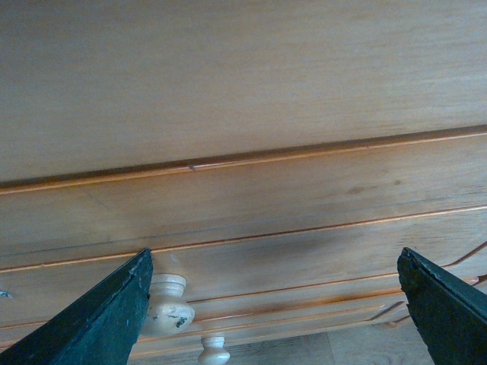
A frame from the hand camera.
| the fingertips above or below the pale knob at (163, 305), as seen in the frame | above |
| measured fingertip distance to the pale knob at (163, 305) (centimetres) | 4 |
